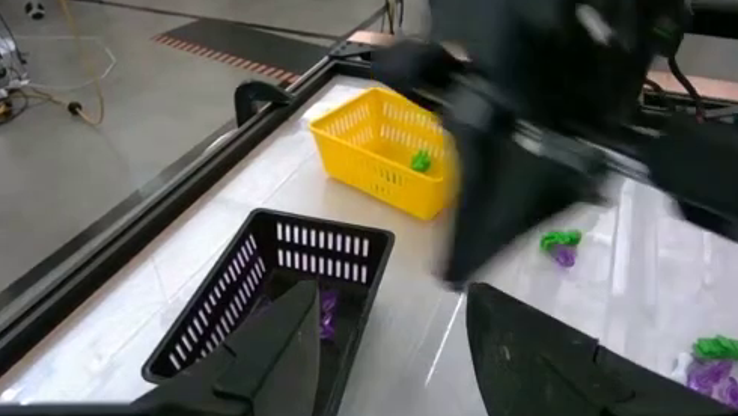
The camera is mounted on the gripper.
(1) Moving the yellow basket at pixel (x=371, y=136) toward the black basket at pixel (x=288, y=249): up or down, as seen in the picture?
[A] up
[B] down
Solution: B
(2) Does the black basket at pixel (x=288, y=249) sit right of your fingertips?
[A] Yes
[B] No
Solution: B
